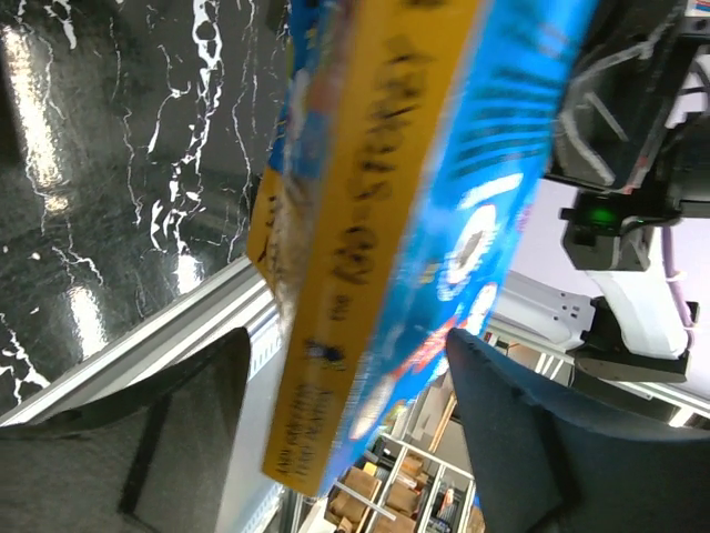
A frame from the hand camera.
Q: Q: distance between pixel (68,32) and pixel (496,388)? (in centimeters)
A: About 23.0 cm.
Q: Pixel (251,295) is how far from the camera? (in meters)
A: About 0.436 m.
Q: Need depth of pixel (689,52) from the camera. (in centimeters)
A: About 22.0 cm.
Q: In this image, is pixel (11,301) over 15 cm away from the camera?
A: Yes.
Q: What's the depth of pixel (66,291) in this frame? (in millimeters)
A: About 236 mm.
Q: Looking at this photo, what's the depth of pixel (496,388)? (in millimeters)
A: About 82 mm.
